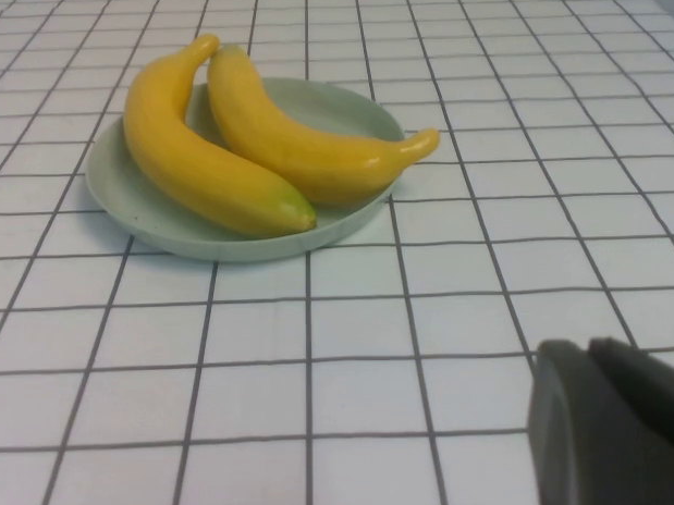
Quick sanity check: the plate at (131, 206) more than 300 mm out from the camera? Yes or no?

yes

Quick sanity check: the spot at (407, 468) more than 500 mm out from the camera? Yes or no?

no

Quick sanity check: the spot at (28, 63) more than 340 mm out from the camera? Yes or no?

yes

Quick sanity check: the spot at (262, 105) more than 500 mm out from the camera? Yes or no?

no

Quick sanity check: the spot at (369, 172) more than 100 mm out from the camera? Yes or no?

yes

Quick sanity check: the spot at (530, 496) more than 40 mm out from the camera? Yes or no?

yes

